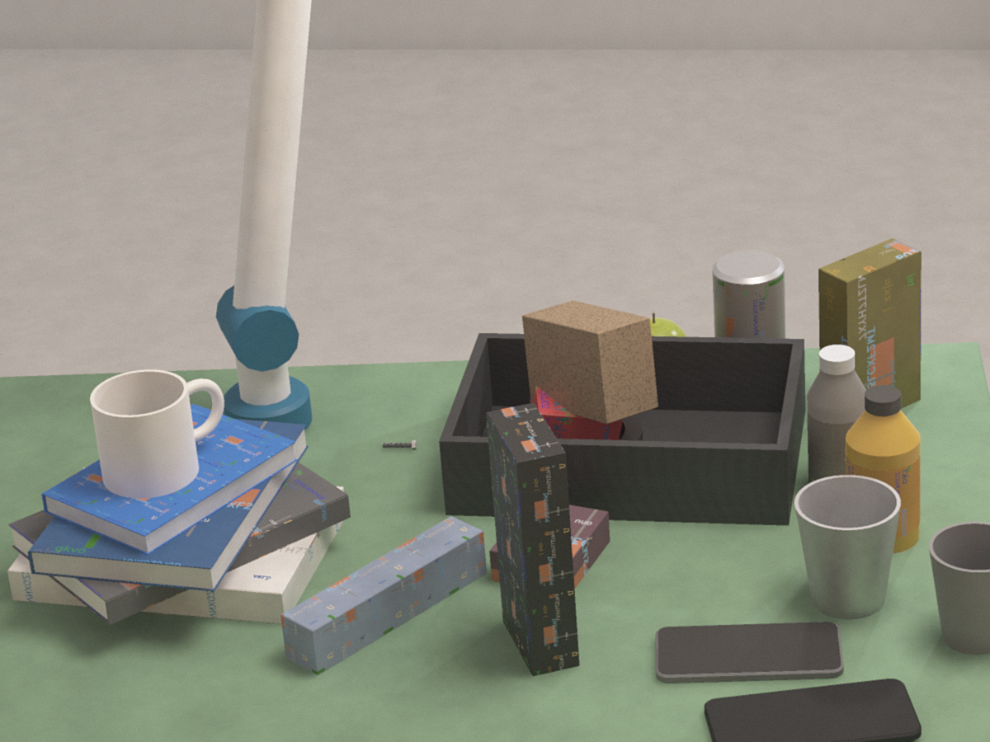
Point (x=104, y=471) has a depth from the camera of 7.6ft.
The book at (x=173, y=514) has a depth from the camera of 7.5ft.
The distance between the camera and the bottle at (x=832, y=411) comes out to 7.8ft.
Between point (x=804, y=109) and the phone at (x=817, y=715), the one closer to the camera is the phone at (x=817, y=715).
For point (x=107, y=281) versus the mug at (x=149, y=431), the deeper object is point (x=107, y=281).
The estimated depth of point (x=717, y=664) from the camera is 7.2ft.
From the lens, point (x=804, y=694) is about 7.1ft away.
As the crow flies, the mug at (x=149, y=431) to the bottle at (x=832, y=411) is 1.9ft.
